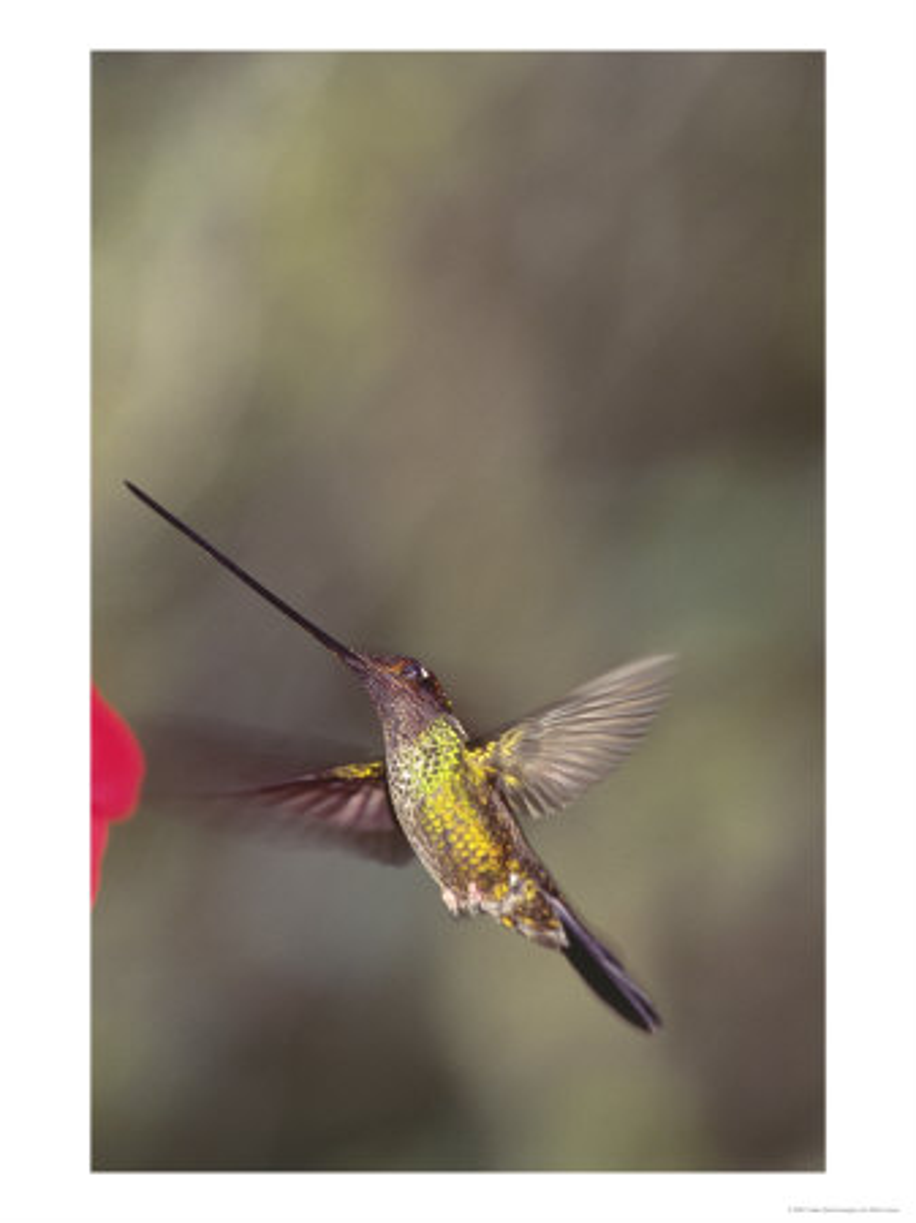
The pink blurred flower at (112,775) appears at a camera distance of 27 inches.
